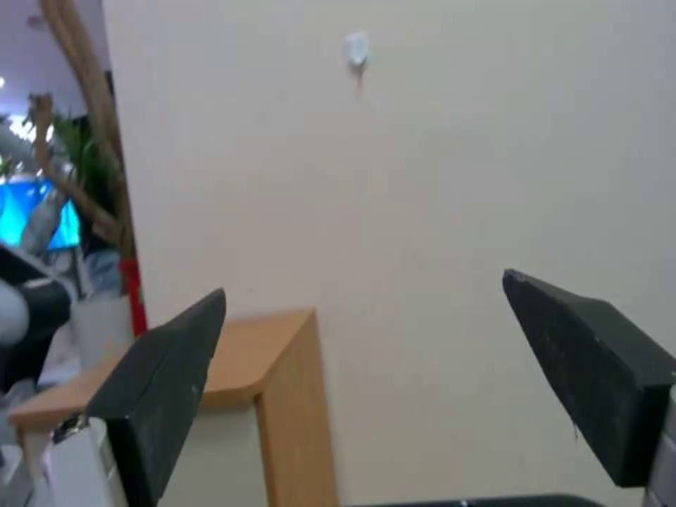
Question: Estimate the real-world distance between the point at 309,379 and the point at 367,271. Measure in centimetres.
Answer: approx. 21.8 centimetres

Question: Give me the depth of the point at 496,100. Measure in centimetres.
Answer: approx. 69.8 centimetres

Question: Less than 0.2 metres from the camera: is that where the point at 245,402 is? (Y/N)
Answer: N

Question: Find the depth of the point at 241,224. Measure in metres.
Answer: approx. 0.798 metres

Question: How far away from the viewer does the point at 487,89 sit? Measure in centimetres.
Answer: approx. 69.8 centimetres

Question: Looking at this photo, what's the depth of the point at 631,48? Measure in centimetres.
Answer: approx. 65.6 centimetres

